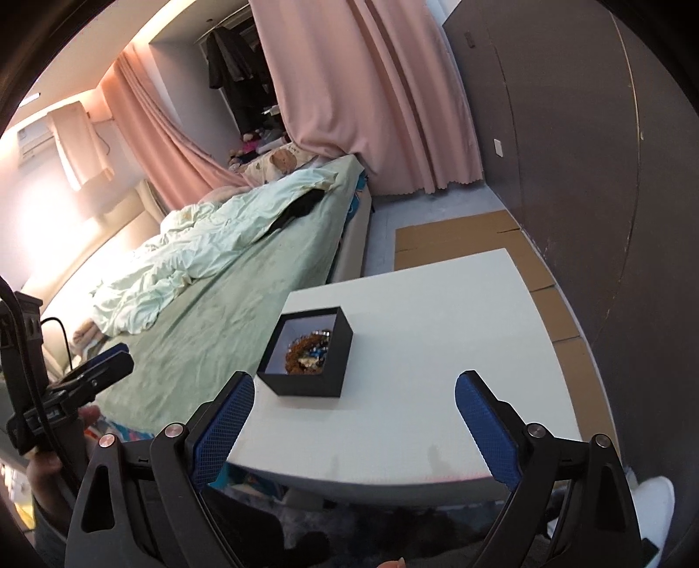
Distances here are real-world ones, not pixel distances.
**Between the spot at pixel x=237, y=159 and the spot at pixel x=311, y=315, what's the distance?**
Close to 2.329 m.

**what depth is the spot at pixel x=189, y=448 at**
The depth is 0.060 m.

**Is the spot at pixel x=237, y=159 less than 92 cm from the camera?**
no

